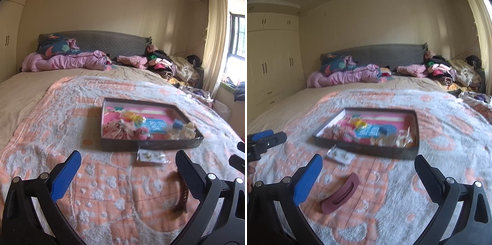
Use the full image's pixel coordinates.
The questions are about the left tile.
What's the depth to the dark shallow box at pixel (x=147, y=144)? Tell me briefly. The dark shallow box at pixel (x=147, y=144) has a depth from the camera of 0.260 m.
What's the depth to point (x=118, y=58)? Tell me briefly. Point (x=118, y=58) has a depth from the camera of 1.706 m.
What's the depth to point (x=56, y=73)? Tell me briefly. Point (x=56, y=73) has a depth from the camera of 0.922 m.
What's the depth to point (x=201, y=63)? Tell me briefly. Point (x=201, y=63) has a depth from the camera of 1.564 m.
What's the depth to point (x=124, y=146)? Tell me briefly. Point (x=124, y=146) has a depth from the camera of 0.254 m.
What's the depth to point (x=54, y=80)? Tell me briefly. Point (x=54, y=80) has a depth from the camera of 0.720 m.
